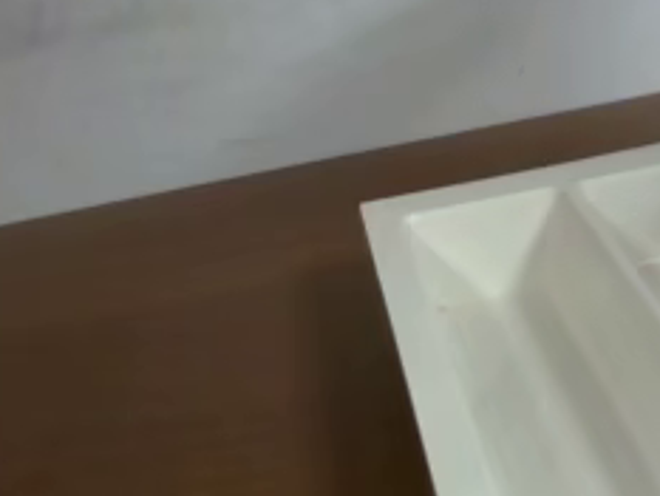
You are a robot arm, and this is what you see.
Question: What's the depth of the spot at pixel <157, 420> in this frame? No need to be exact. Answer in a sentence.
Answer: The spot at pixel <157, 420> is at a depth of 401 mm.

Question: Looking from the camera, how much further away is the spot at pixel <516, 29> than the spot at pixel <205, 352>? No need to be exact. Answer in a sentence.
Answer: Depth-wise, the spot at pixel <516, 29> exceeds the spot at pixel <205, 352> by 149 mm.

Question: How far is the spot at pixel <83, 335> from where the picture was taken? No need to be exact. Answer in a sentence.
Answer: From the viewpoint of this photo, the spot at pixel <83, 335> is 477 mm away.

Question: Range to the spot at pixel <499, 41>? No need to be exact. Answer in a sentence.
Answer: The camera sees the spot at pixel <499, 41> at a depth of 594 mm.

